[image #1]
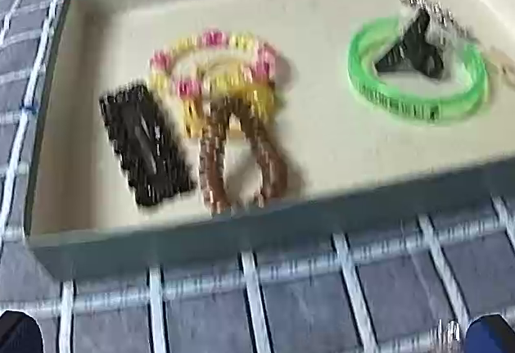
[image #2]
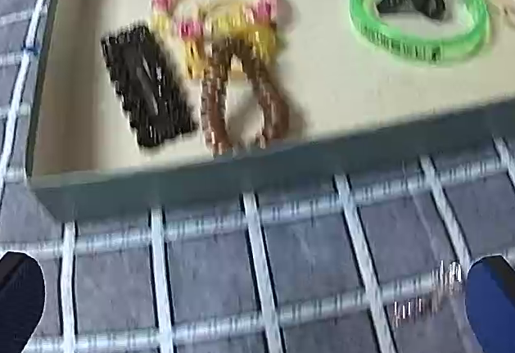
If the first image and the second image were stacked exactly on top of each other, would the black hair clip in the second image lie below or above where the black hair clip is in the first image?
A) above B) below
A) above
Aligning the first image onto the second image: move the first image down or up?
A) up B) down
A) up
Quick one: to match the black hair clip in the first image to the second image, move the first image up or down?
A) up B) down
A) up
